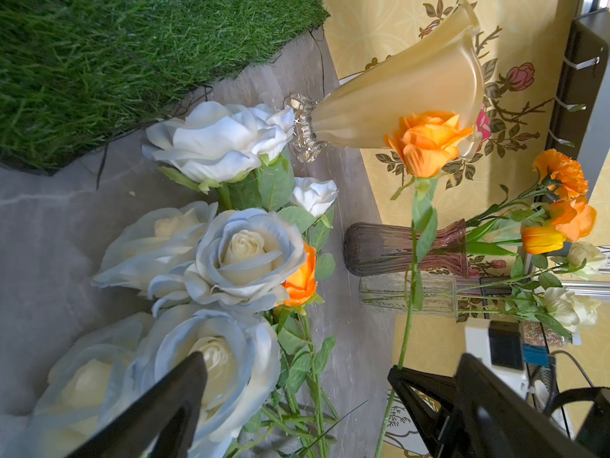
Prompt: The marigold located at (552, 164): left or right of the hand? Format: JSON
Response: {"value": "right"}

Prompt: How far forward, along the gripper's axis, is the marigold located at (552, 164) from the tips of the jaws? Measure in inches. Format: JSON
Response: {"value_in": 11.0}

